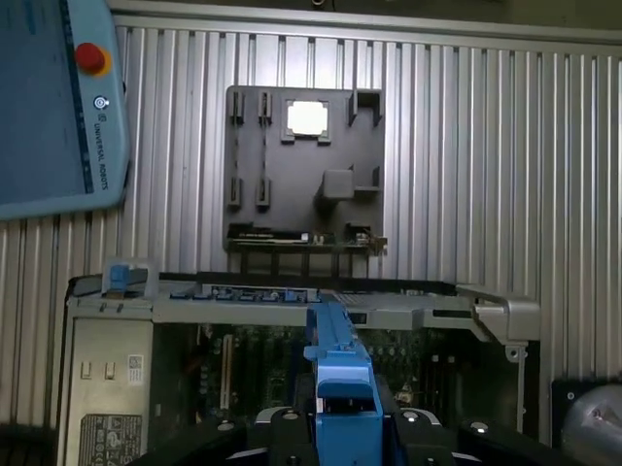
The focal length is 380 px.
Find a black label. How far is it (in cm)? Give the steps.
Location: (109, 436)
Opposite edges: (80, 440), (140, 440)
Span in pixels = 140 − 80 = 60 px
Physical span ≈ 5.0 cm
Depth = focal length × physical span / span in pixels = 380 × 5.0 / 60 = 31.7 cm
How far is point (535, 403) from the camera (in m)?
0.34
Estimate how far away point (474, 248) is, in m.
0.51
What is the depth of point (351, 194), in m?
0.36
